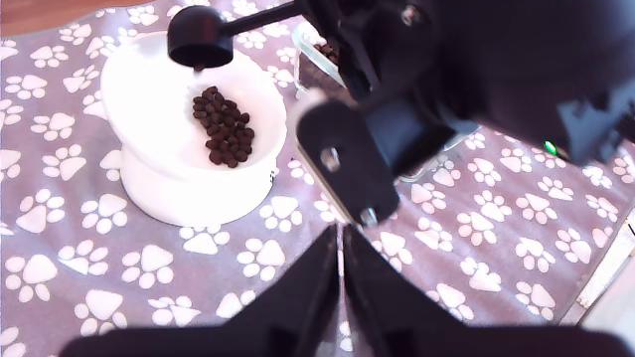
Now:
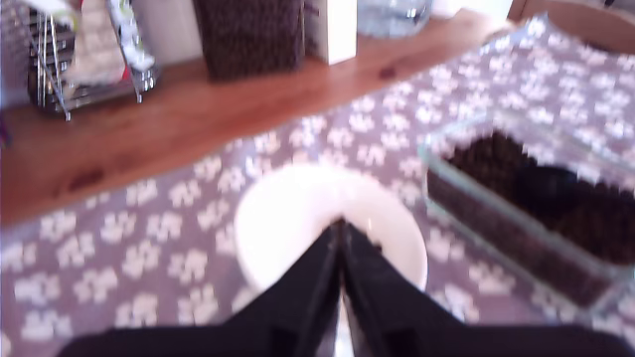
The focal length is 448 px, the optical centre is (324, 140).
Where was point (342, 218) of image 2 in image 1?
[214, 91]
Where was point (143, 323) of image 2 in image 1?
[6, 174]
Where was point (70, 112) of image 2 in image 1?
out of view
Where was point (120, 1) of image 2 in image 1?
out of view
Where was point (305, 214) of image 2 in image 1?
[178, 82]
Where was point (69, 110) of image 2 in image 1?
out of view
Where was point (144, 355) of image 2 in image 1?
on the gripper
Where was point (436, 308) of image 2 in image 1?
on the gripper
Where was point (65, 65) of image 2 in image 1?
out of view
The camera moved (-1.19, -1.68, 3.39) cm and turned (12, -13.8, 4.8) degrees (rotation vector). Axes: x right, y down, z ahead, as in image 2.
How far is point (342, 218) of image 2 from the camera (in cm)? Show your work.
Same point in image 1: (214, 91)
Lens distortion: small
With the camera's turn undone = (214, 91) rotated by (-12, 13.8, -4.8) degrees = (325, 190)
Parallax in y = 190 - 218 = -28 px
Pixels from centre = 190 - 140 = 50 px
Depth = (focal length · move down - pixels from centre · move ahead) / parallax = (448 · (-1.68) - 50 · 3.39) / (-28) = (-752.64 - 169.5) / (-28) = -922.14 / (-28) = 32.9 cm
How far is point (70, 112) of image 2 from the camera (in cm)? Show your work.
Same point in image 1: out of view, so can't triangulate
Depth by eye ≈ 53.3 cm
